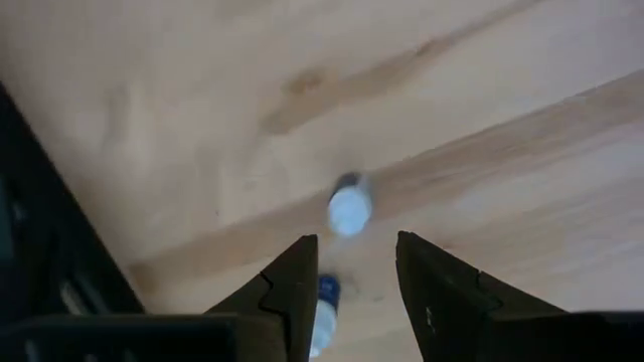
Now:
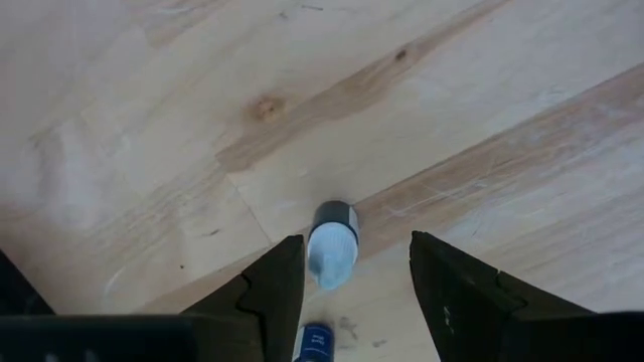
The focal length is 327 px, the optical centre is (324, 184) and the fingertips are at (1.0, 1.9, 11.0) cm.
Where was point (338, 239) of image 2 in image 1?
[354, 203]
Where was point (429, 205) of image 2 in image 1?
[434, 181]
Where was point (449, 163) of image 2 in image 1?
[456, 145]
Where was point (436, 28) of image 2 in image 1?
[456, 28]
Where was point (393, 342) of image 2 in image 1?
[389, 299]
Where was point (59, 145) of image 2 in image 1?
[127, 100]
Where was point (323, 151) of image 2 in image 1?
[350, 125]
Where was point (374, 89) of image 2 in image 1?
[398, 78]
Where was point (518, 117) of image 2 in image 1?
[520, 110]
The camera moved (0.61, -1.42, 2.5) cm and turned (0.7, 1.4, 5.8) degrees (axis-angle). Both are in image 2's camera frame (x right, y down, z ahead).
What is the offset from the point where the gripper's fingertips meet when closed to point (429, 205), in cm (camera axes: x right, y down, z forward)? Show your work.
In image 1: (434, 181)
Lens distortion: small
Without the rotation = (434, 181) rotated by (-0.7, -1.4, -5.8) degrees = (425, 174)
Parallax in y = 174 - 205 = -31 px
Pixels from centre = 174 - 184 = -10 px
Depth = (focal length * move down - pixels from centre * move ahead) / parallax = (327 * (-1.42) - (-10) * 2.5) / (-31) = (-464.34 - (-25)) / (-31) = -439.34 / (-31) = 14.2 cm
Right of the camera = (x - centre x) * depth / focal length = (429 - 324) * 14.2 / 327 = 4.6 cm
Down from the camera = (y - centre y) * depth / focal length = (205 - 184) * 14.2 / 327 = 0.9 cm
Offset = (right, down, depth) - fingertips = (4.6, 0.9, 14.2) - (1.0, 1.9, 11.0) = (3.6, -1.0, 3.2) cm
Would the fingertips close on that exact spot? no
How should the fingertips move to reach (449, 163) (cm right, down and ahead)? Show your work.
In image 1: (456, 145)
Lens distortion: small
Without the rotation = (456, 145) rotated by (-0.7, -1.4, -5.8) degrees = (442, 137)
Parallax in y = 137 - 163 = -26 px
Pixels from centre = 137 - 184 = -47 px
Depth = (focal length * move down - pixels from centre * move ahead) / parallax = (327 * (-1.42) - (-47) * 2.5) / (-26) = (-464.34 - (-117.5)) / (-26) = -346.84 / (-26) = 13.3 cm
Right of the camera = (x - centre x) * depth / focal length = (449 - 324) * 13.3 / 327 = 5.1 cm
Down from the camera = (y - centre y) * depth / focal length = (163 - 184) * 13.3 / 327 = -0.9 cm
Offset = (right, down, depth) - fingertips = (5.1, -0.9, 13.3) - (1.0, 1.9, 11.0) = (4.1, -2.8, 2.3) cm
Would the fingertips close on that exact spot? no
